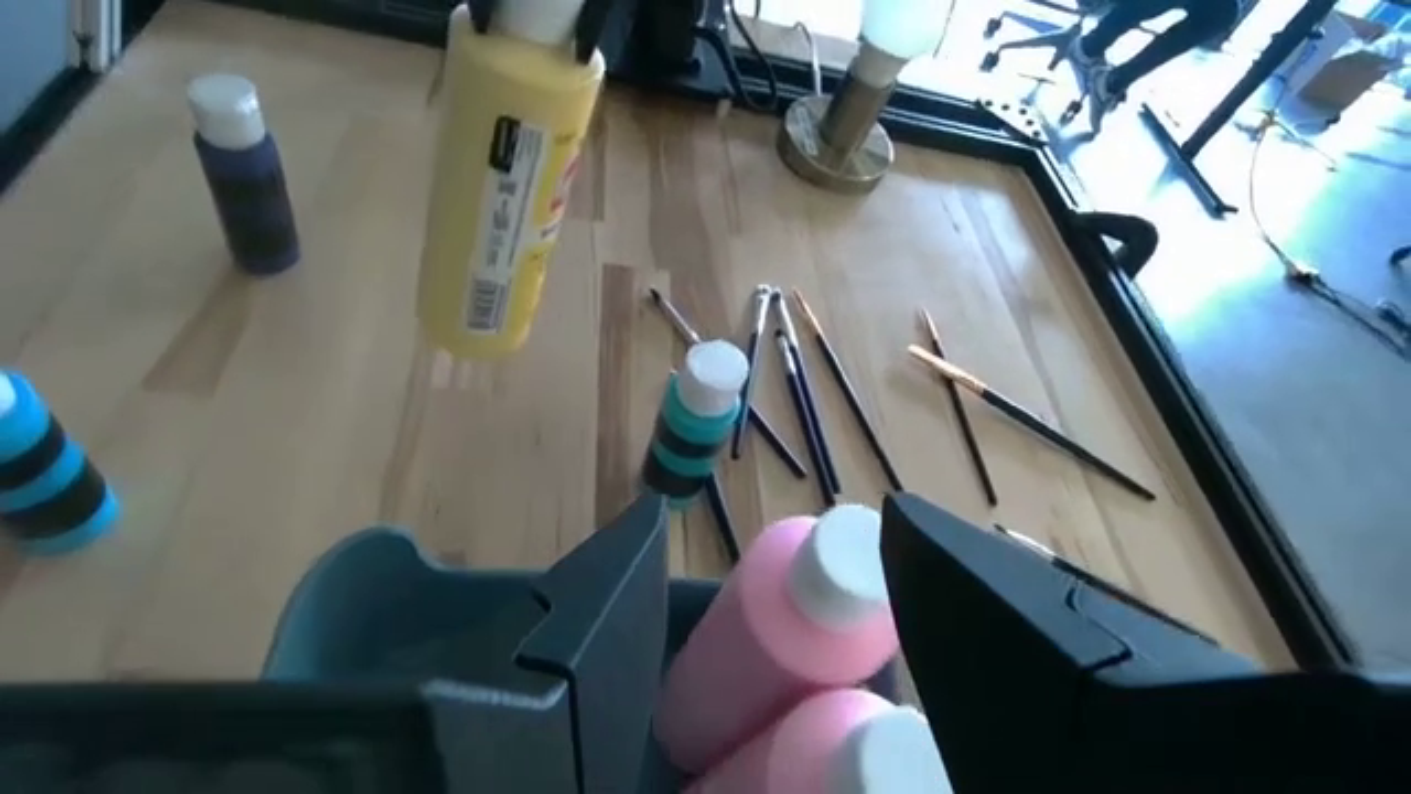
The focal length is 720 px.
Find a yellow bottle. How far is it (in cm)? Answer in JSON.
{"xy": [521, 78], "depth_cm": 21.9}
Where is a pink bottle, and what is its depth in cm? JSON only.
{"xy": [790, 638], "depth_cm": 19.0}
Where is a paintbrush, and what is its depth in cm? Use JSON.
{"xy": [1010, 409], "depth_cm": 47.2}
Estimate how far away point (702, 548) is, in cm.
35.7
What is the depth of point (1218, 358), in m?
2.141
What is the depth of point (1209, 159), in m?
2.982
